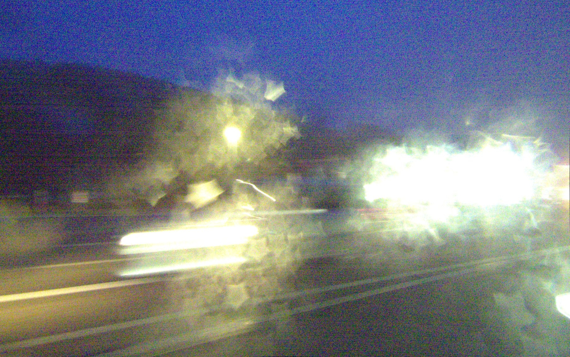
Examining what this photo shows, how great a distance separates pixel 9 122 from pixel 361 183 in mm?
89837

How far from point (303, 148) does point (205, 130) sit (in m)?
14.0

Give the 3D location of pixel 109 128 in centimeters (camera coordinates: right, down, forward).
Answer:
(-2785, -788, 4574)

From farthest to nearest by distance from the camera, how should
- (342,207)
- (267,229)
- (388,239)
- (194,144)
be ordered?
(194,144)
(388,239)
(342,207)
(267,229)

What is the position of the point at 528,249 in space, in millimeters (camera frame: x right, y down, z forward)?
(5404, 1466, 6536)

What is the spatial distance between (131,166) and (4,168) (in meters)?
47.4

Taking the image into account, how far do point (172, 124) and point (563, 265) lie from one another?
1449 inches

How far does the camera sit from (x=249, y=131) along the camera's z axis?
140 ft

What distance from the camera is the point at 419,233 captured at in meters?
5.81

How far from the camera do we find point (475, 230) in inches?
330

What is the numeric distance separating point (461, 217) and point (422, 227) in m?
7.00

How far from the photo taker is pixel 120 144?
157 feet

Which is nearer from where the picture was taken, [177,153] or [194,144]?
[194,144]

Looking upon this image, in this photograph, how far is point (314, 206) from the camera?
15.8ft

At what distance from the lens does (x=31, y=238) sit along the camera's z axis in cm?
634

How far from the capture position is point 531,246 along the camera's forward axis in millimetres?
6626

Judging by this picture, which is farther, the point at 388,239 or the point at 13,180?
the point at 13,180

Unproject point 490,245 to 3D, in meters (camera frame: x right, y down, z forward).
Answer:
(4.67, 1.42, 6.71)

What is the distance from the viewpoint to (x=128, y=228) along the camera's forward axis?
7.68 m

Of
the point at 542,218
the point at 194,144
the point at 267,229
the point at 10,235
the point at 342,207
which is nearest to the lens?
the point at 267,229

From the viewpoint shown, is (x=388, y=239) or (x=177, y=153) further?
(x=177, y=153)

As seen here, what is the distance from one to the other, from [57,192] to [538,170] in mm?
98133

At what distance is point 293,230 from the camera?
4573 mm
